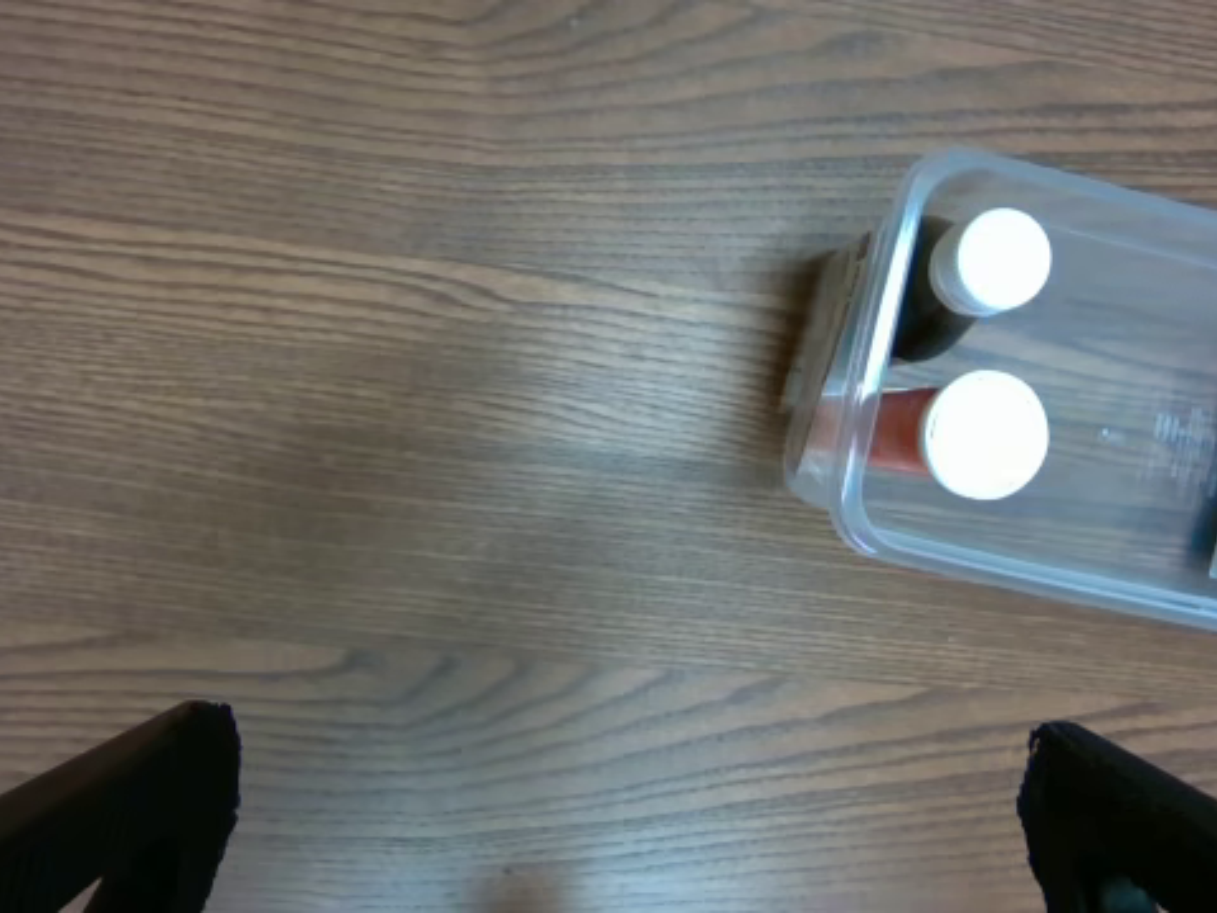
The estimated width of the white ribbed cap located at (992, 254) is 3.4 centimetres.
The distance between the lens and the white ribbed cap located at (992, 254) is 23.9 centimetres.
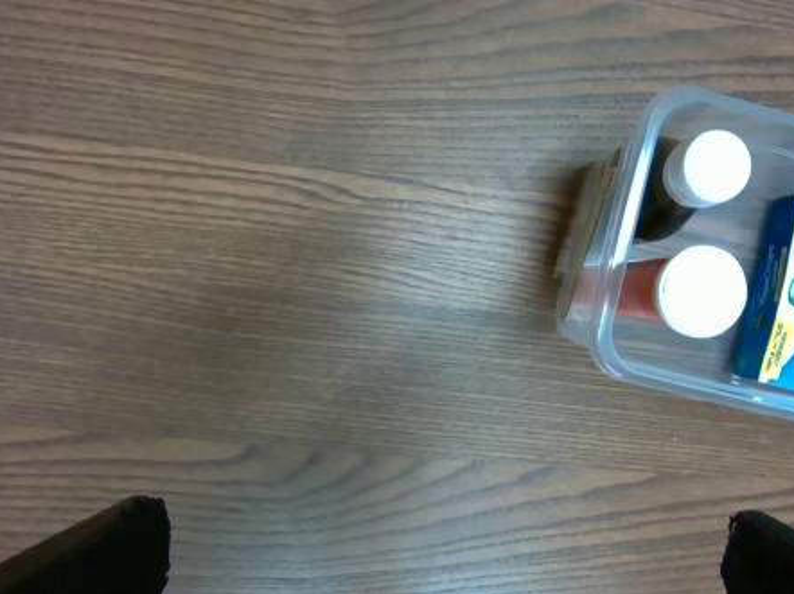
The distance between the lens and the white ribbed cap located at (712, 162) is 23.5 centimetres.
